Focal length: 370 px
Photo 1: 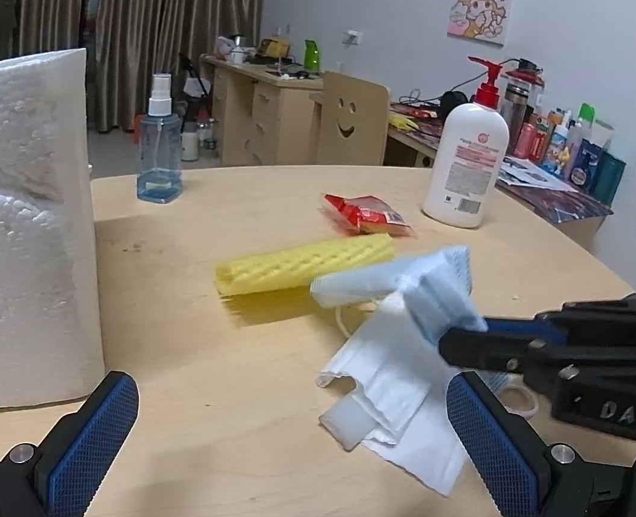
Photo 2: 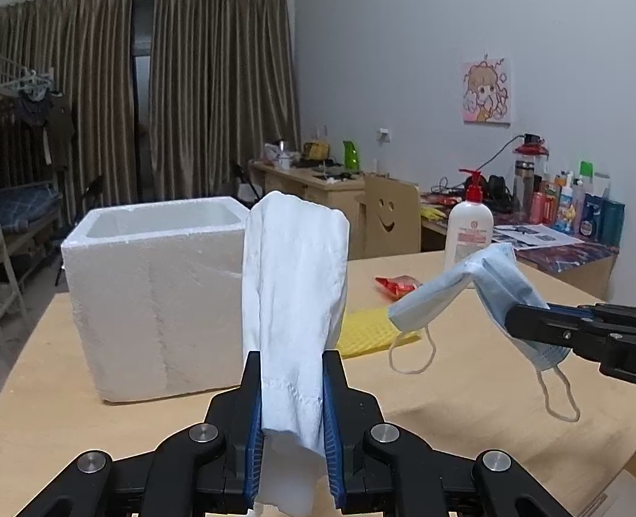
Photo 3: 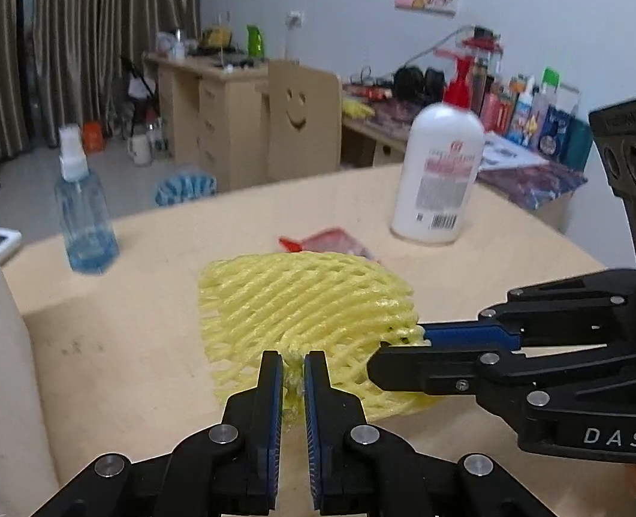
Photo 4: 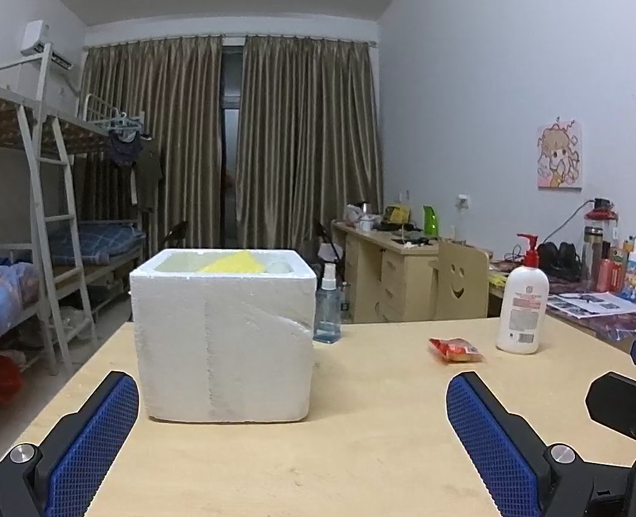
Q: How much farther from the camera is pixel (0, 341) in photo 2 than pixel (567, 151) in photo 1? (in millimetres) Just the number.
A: 320
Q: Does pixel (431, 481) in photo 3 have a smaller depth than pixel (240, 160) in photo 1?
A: Yes
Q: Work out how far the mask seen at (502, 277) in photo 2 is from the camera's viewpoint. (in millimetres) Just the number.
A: 187
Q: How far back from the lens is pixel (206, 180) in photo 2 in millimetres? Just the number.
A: 3532
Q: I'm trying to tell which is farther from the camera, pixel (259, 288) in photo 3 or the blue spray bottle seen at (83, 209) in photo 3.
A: blue spray bottle seen at (83, 209) in photo 3
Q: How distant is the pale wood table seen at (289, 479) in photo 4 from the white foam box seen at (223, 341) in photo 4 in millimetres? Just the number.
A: 141
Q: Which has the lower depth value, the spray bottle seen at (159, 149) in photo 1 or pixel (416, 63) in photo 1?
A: spray bottle seen at (159, 149) in photo 1
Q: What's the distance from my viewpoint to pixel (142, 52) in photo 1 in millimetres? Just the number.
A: 2651
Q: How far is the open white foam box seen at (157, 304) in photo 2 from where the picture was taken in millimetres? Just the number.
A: 283
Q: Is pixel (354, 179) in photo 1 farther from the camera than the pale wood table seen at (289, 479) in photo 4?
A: Yes
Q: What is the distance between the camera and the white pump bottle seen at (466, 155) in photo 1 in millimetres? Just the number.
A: 371
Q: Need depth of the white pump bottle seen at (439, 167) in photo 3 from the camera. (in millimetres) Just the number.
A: 323
